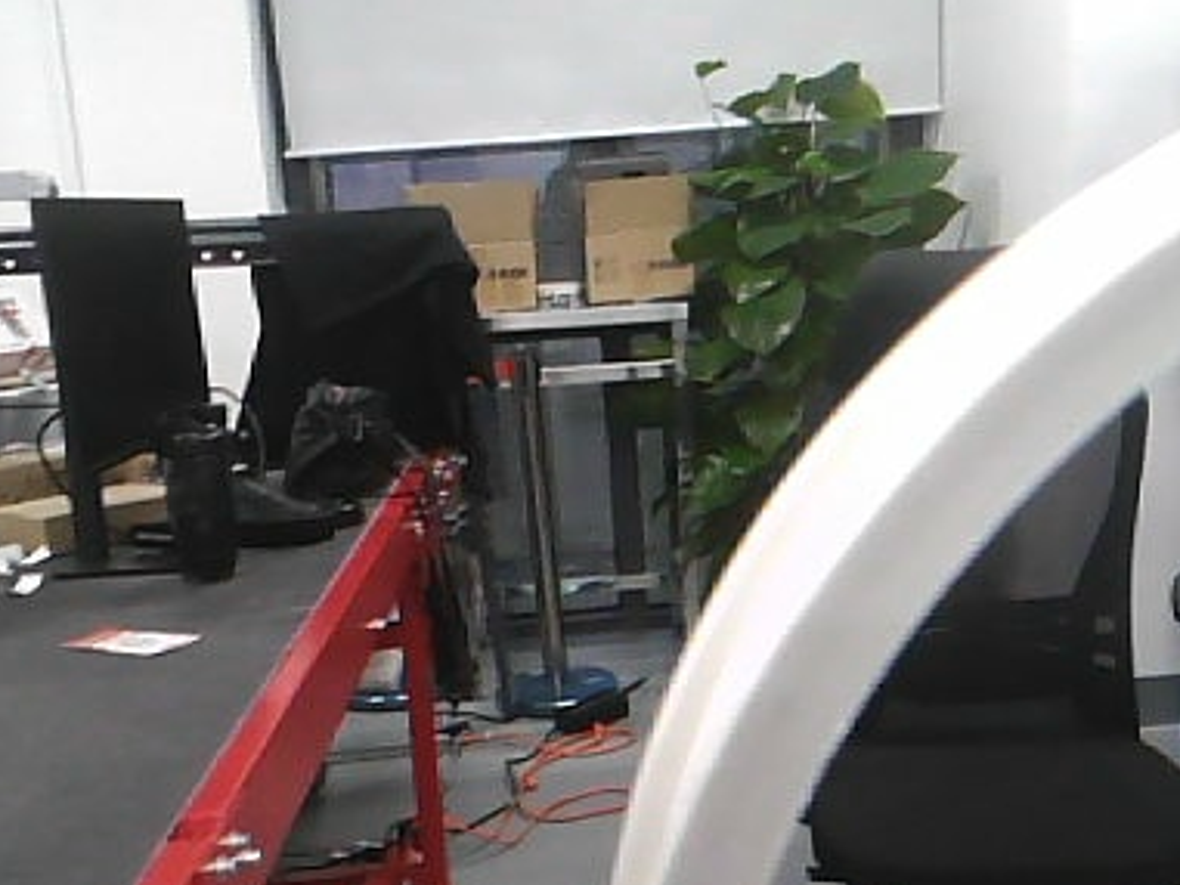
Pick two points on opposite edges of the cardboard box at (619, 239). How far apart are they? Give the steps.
Actual size ≈ 20.1 cm
Edges: (586, 239), (673, 239)
Size in pixels = 673 − 586 = 87 px
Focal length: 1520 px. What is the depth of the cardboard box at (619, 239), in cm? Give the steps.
Distance from the camera = focal length × actual size ÷ size in pixels = 1520 × 20.1 ÷ 87 = 351.2 cm
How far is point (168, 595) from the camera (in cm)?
176.7
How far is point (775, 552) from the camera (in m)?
0.086
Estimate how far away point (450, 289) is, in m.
2.597
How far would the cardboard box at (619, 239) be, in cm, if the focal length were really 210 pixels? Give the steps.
Distance from the camera = focal length × actual size ÷ size in pixels = 210 × 20.1 ÷ 87 = 48.5 cm
